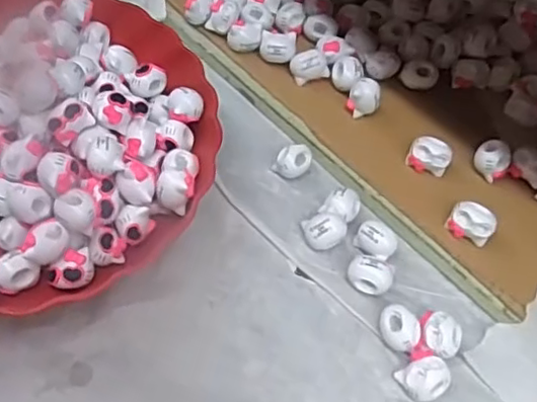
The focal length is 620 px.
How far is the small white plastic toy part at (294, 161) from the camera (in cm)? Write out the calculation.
Edge pixels: (273, 163), (312, 162)
Physical span ≈ 2.6 cm
Apparent span = √((312 - 273)² + (163 - 162)²) = 39 px
Depth = focal length × physical span / apparent span = 620 × 2.6 / 39 = 41.3 cm
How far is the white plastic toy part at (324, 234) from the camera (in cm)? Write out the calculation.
Edge pixels: (301, 227), (347, 227)
Physical span ≈ 2.9 cm
Apparent span = 347 - 301 = 46 px
Depth = focal length × physical span / apparent span = 620 × 2.9 / 46 = 39.1 cm
